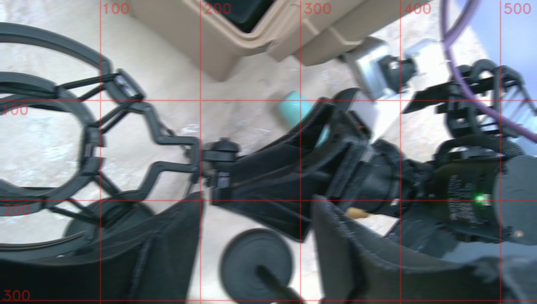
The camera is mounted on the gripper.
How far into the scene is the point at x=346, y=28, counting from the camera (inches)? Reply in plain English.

In camera coordinates, the point at x=346, y=28 has a depth of 6.8 in.

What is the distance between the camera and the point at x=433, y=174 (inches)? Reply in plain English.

The distance from the camera to the point at x=433, y=174 is 8.7 in.

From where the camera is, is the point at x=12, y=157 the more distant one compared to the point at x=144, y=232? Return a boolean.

True

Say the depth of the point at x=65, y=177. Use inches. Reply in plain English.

From where the picture was taken, the point at x=65, y=177 is about 13.0 in away.

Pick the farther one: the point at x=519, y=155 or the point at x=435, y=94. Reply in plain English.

Of the point at x=519, y=155 and the point at x=435, y=94, the one sitting further away is the point at x=435, y=94.

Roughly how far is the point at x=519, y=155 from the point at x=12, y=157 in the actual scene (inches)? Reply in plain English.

The distance separating the point at x=519, y=155 and the point at x=12, y=157 is roughly 19.2 in.

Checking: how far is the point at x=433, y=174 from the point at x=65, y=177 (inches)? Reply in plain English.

Measured point to point, the point at x=433, y=174 and the point at x=65, y=177 are 15.8 in apart.

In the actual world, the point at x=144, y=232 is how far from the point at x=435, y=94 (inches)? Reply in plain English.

A straight line from the point at x=144, y=232 to the point at x=435, y=94 would be 13.3 in long.

